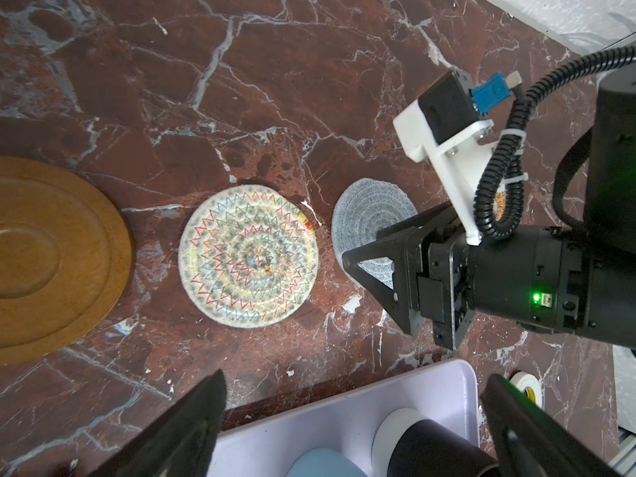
For alignment with the amber wooden coaster @ column 51, row 237, would you move the gripper left or right?
Answer: The answer is left.
Along the approach axis only, how far from the fingertips to the amber wooden coaster @ column 51, row 237 in mm?
Answer: 84 millimetres along the approach axis.
